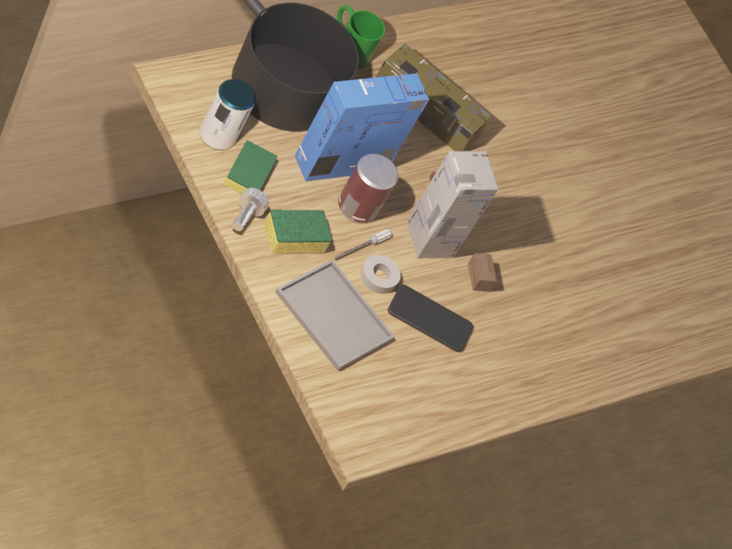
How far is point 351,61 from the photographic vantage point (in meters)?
4.138

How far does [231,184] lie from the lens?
3996mm

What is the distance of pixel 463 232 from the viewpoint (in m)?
4.021

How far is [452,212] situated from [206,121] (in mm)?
447

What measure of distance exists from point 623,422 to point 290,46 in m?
1.389

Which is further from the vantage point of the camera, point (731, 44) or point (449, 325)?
point (731, 44)

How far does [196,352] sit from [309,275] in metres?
0.983

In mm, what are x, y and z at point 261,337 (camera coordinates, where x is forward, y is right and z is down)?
(4967, -221, 132)

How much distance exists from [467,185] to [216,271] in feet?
4.019

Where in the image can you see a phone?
(430,318)

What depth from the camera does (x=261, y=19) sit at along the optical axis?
412.0 centimetres

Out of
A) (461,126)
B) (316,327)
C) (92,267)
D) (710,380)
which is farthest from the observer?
(710,380)

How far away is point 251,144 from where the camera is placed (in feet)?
13.258

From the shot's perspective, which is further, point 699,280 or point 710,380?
point 710,380

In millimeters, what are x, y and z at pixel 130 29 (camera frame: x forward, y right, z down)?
(4467, -447, -464)

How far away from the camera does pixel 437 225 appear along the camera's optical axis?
3.985m

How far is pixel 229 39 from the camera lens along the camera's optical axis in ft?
15.306

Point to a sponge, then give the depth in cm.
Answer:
(250,168), 401.1 cm

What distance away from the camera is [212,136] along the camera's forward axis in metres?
4.014
